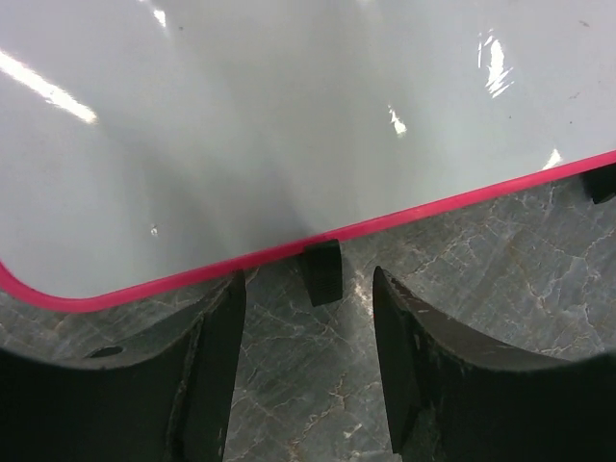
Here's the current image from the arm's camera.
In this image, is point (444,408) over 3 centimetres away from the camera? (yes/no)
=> Yes.
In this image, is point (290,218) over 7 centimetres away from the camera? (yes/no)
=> Yes.
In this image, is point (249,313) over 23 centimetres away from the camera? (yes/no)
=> No.
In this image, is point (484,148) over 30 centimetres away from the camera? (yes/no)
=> No.
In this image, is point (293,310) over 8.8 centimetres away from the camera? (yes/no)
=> Yes.
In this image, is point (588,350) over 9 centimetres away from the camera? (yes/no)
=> Yes.
